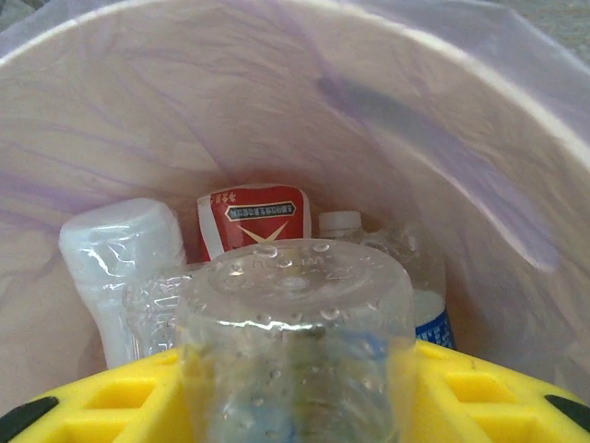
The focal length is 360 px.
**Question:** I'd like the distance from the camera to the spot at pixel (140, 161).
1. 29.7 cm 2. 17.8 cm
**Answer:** 2.

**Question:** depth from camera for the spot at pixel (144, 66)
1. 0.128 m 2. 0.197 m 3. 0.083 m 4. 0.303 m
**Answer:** 1.

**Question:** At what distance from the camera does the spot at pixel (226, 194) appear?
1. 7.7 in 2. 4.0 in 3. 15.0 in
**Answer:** 1.

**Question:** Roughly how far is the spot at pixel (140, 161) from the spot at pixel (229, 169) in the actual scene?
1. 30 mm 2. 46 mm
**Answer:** 2.

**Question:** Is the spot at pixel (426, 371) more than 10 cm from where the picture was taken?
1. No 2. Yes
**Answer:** 1.

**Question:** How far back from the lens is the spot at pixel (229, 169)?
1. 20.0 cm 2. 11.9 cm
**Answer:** 1.

